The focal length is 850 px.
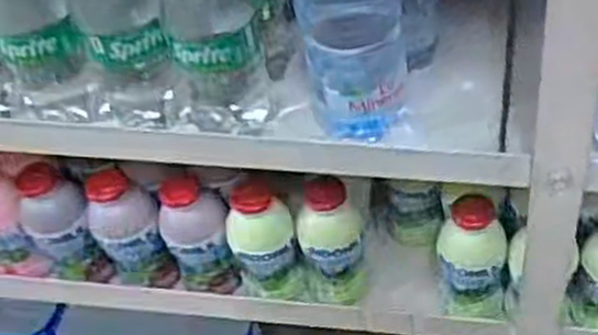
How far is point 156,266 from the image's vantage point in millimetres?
713

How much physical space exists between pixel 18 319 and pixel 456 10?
559 mm

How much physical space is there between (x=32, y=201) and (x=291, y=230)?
193 millimetres

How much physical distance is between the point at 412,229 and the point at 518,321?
0.395 feet

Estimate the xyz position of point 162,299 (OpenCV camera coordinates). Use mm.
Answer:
(-114, 112, 742)

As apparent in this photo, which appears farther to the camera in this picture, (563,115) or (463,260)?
(463,260)

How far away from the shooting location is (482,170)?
0.539 metres

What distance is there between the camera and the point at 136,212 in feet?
2.221

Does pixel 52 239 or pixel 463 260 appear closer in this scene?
pixel 463 260

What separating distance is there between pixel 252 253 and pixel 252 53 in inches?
7.66

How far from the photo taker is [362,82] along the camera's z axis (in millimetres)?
539

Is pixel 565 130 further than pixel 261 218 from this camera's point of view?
No

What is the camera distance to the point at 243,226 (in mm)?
651

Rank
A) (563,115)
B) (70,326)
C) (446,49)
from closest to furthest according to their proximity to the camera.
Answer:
(563,115)
(446,49)
(70,326)

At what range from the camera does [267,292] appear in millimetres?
707

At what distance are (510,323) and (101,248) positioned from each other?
32.7cm

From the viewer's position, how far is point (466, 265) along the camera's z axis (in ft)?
2.025

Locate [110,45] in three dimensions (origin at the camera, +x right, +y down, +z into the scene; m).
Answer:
(-0.107, -0.070, 0.518)

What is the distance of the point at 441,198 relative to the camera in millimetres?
678

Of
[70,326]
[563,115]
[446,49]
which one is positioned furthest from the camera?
[70,326]

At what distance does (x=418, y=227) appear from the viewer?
0.707 meters

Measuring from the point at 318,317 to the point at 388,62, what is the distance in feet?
0.889

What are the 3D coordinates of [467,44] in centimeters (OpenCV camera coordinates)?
(11.7, -8.6, 58.6)
